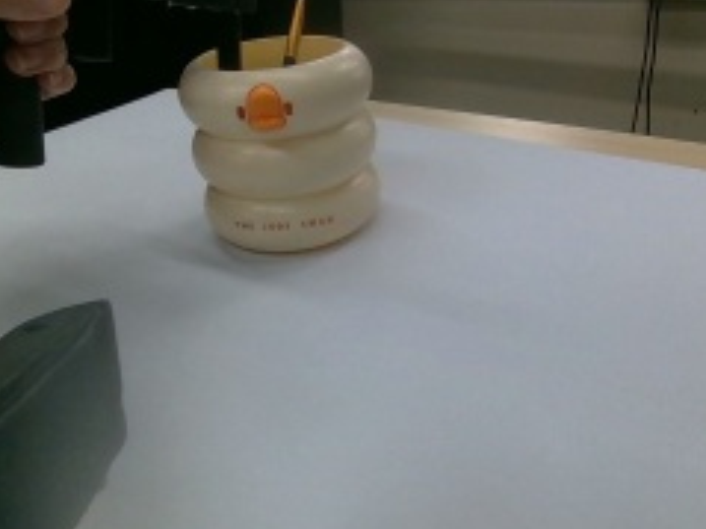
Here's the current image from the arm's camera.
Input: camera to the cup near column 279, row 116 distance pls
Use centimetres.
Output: approximately 30.1 centimetres
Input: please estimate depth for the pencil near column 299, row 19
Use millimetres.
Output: approximately 365 millimetres
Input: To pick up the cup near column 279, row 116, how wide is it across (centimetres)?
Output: approximately 9.4 centimetres
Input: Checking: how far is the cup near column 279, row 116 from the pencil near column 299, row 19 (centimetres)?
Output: approximately 9.6 centimetres
